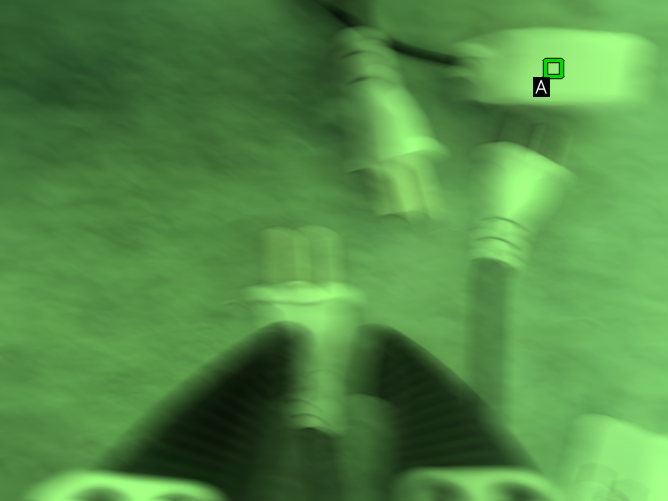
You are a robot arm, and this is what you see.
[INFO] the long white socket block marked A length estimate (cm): 5.5
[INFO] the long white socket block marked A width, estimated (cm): 2.2
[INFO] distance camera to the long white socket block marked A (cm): 13.8
